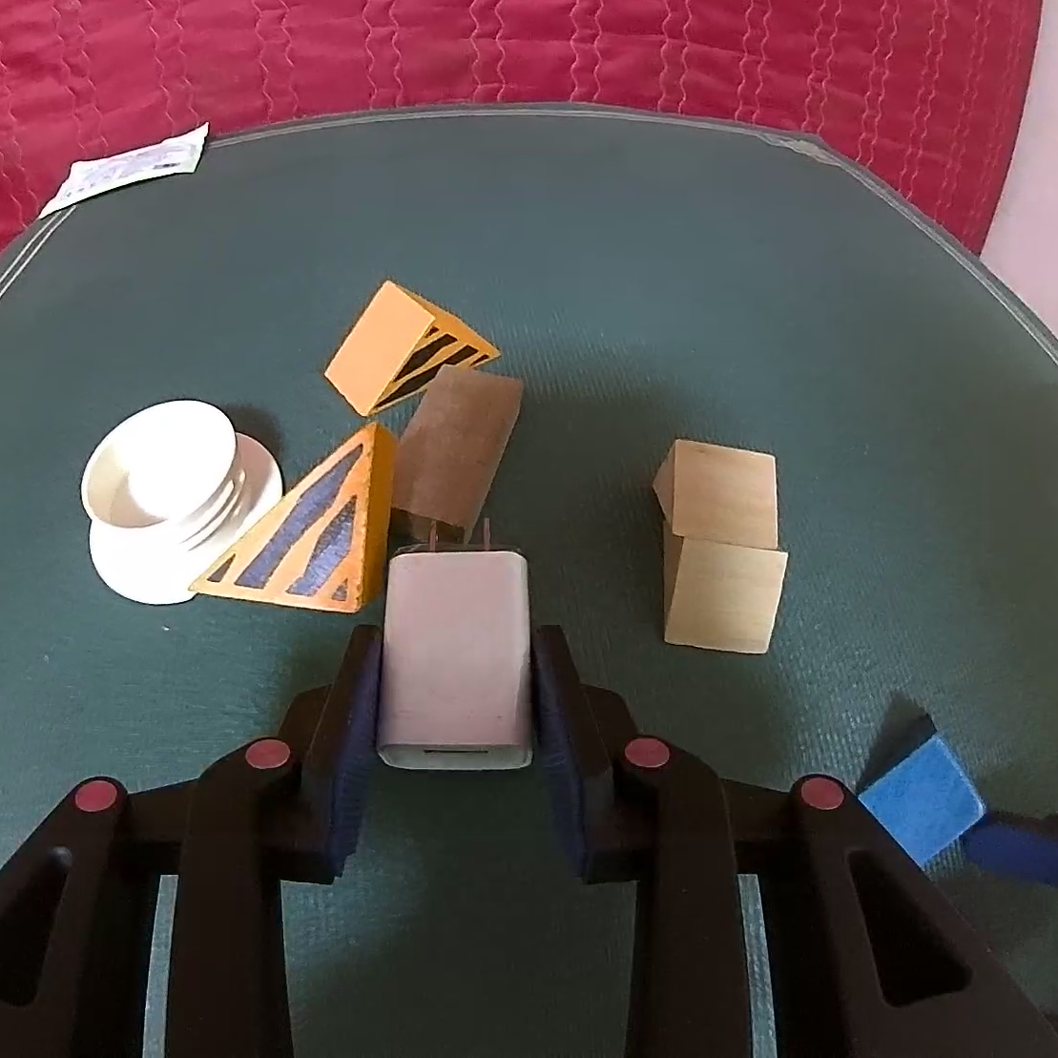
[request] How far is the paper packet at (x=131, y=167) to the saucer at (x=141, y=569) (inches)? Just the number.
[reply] 16.9
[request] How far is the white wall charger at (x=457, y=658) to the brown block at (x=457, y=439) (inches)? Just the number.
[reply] 2.8
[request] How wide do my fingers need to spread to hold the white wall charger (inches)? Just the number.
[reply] 1.1
